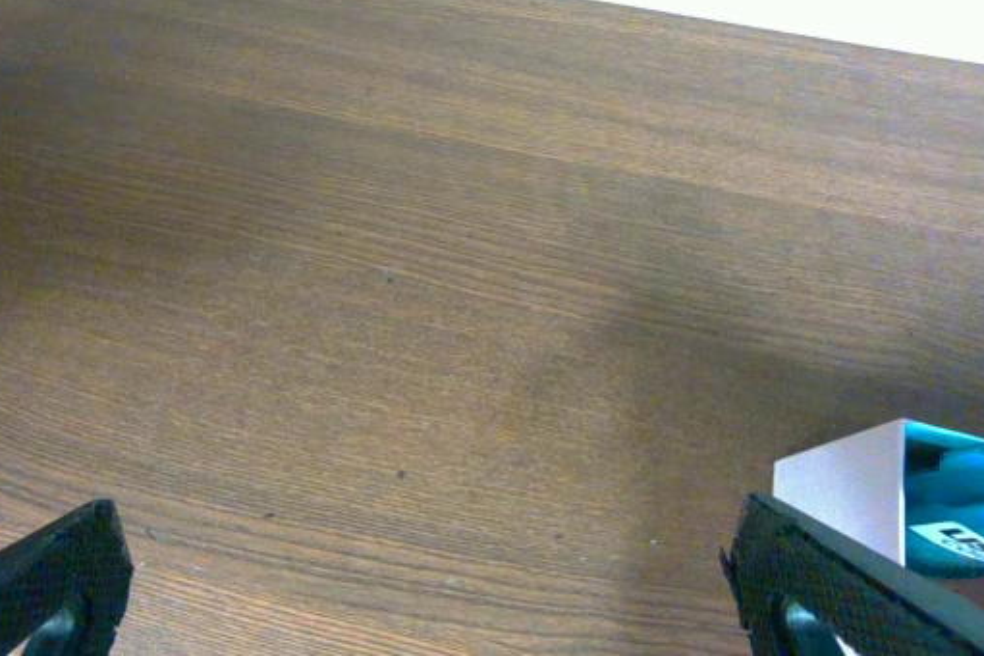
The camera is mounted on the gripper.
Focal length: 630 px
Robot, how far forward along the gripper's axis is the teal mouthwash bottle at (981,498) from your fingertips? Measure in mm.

Roughly 88 mm.

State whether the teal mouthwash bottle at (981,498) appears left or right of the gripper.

Right.

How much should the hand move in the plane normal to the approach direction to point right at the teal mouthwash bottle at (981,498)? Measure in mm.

183 mm right, 76 mm down.

